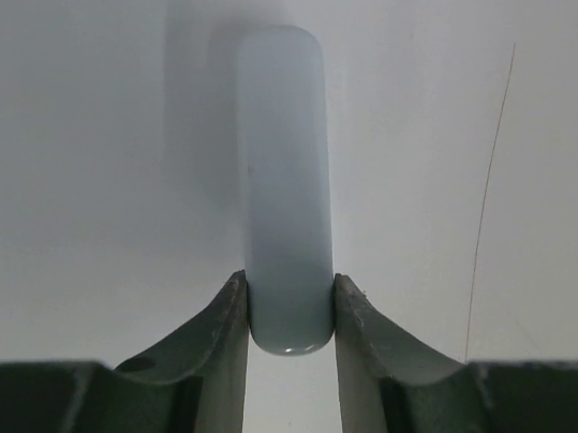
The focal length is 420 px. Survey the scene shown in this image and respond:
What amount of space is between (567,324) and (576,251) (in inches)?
1.23

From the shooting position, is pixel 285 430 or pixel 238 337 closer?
pixel 238 337

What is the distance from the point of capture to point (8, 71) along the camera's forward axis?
15.3 cm

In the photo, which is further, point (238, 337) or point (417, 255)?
point (417, 255)

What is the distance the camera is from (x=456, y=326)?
0.551 ft

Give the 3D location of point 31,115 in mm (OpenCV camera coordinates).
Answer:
(-97, -38, 156)

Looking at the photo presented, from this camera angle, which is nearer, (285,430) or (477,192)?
(477,192)

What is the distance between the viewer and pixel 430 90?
0.492 ft

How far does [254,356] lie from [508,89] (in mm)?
143

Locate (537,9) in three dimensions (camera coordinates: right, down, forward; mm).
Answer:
(89, -74, 143)

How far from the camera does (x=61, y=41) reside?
15.1 centimetres

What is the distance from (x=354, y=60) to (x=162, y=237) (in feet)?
0.32

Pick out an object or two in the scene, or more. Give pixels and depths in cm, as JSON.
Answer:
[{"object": "pale-blue stapler", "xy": [286, 169], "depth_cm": 12.1}]

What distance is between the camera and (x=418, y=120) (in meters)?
0.15

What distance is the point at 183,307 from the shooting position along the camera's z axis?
16.9 cm

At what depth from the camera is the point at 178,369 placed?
0.221ft

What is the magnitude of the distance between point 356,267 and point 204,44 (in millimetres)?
101

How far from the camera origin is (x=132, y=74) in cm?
15.2
